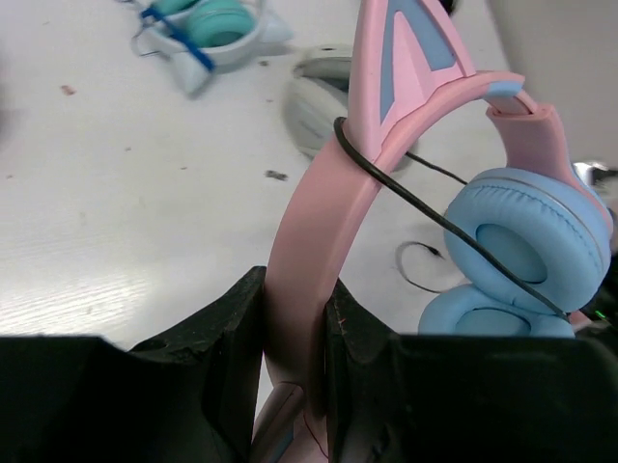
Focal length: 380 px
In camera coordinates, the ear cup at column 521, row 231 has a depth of 18.3 cm.
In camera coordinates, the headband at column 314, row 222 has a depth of 10.8 cm.
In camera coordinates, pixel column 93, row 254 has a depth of 41.8 cm.
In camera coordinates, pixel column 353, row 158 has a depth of 10.4 cm.
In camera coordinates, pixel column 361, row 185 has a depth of 10.3 cm.
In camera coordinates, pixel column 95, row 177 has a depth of 43.2 cm.
